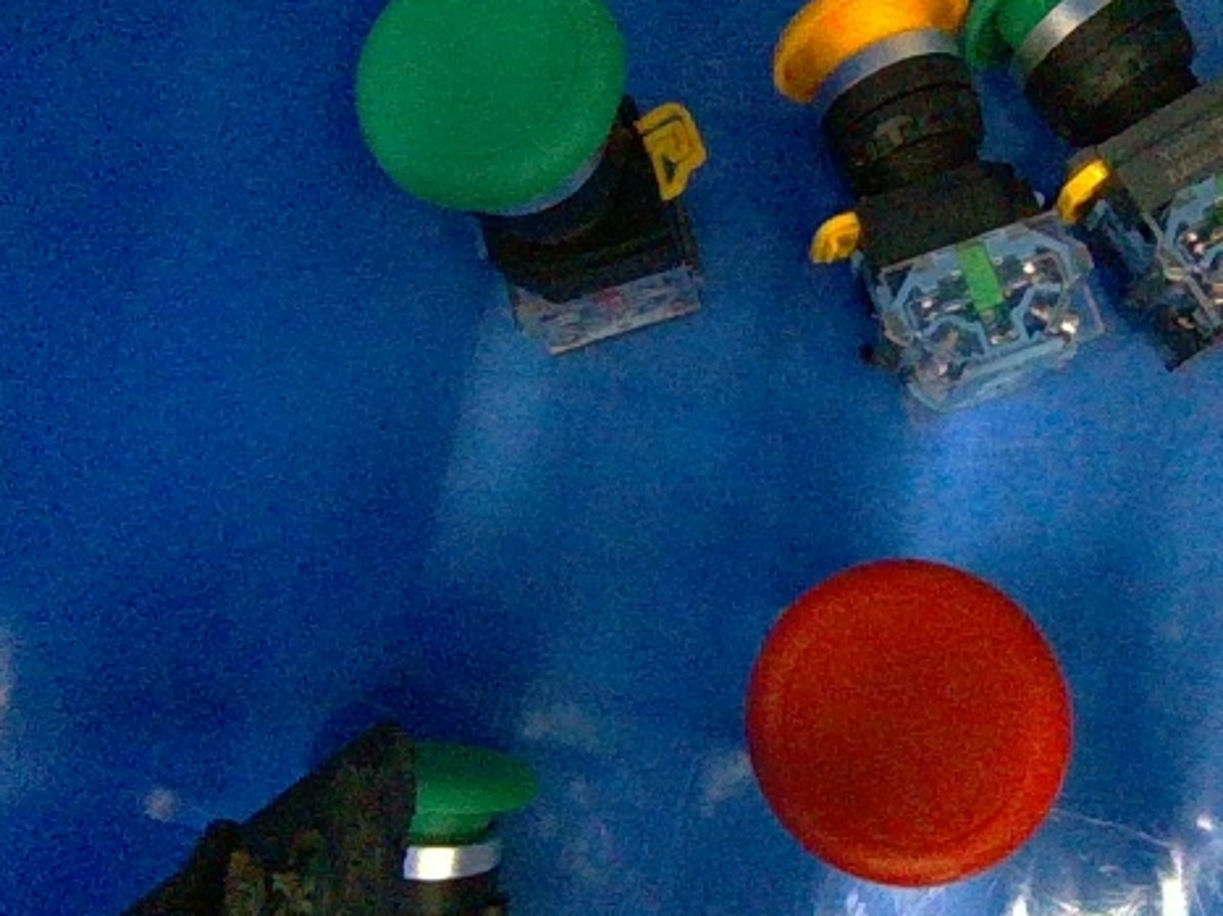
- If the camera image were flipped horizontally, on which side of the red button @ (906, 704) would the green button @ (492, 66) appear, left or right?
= right
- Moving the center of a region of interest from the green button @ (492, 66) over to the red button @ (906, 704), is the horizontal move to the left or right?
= right
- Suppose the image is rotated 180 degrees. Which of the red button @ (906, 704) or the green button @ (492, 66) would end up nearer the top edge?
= the red button
